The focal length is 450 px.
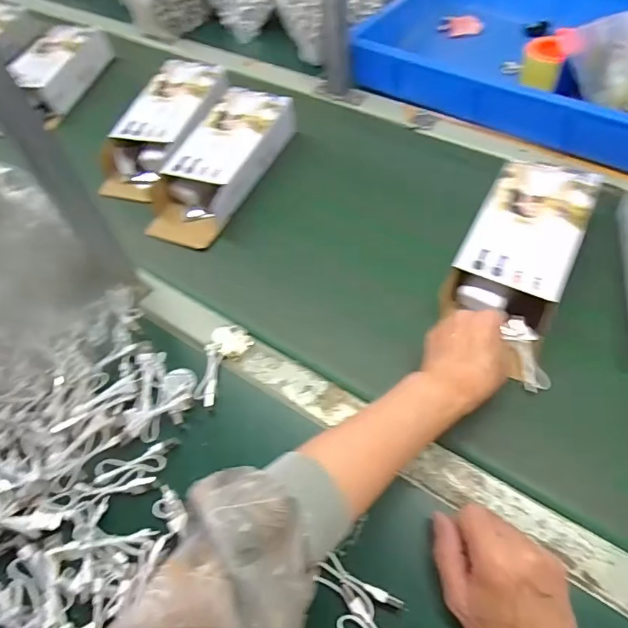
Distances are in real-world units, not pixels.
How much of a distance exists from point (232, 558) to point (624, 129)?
612 millimetres

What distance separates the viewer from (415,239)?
689mm

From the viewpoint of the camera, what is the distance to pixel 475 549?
1.039 feet

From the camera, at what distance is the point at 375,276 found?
2.279 ft

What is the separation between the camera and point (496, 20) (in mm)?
800

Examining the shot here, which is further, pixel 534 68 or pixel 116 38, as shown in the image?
pixel 116 38

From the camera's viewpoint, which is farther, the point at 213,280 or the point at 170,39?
the point at 170,39

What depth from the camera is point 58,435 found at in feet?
1.37

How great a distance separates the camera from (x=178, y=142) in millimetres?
613

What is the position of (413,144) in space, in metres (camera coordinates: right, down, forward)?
(0.147, -0.250, 0.670)

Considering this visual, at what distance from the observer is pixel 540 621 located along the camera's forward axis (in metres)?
0.29

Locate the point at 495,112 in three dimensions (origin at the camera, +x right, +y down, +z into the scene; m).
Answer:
(0.243, -0.270, 0.608)

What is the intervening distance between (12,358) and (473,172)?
0.62m

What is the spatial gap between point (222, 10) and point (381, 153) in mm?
469

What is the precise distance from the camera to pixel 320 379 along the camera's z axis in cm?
46.3

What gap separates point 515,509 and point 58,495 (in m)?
0.39

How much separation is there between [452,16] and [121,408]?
32.22 inches

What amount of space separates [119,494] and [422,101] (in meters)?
0.64

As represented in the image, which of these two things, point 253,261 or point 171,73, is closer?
point 253,261

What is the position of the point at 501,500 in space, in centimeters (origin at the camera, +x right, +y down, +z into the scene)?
(15.7, 15.7, 38.2)

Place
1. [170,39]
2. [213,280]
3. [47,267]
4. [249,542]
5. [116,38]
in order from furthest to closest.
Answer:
[170,39]
[116,38]
[213,280]
[47,267]
[249,542]

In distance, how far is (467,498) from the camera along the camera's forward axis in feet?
1.25

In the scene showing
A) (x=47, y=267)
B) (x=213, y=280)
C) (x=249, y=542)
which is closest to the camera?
(x=249, y=542)
